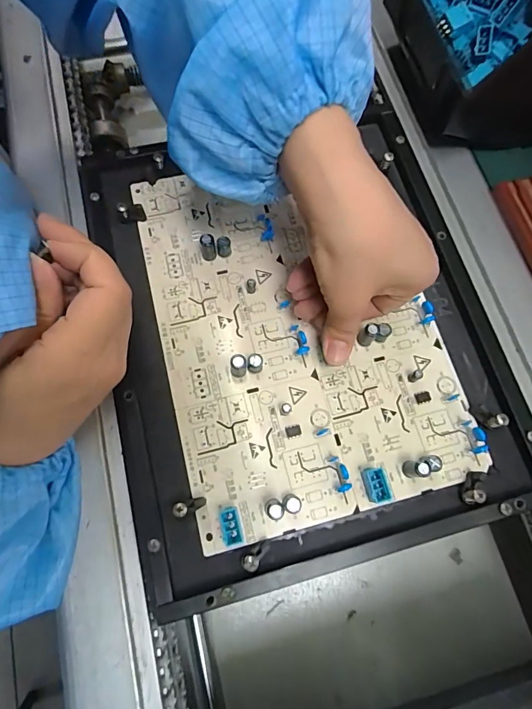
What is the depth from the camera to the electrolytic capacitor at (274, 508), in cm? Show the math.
Edge pixels: (274, 499), (274, 521)
Physical size parallel to the image plane ≈ 1.3 cm
Size in the image = 521 - 499 = 22 px
Focal length ≈ 410 px
Distance from the camera = focal length * physical size / size in the image = 410 * 1.3 / 22 = 24.2 cm
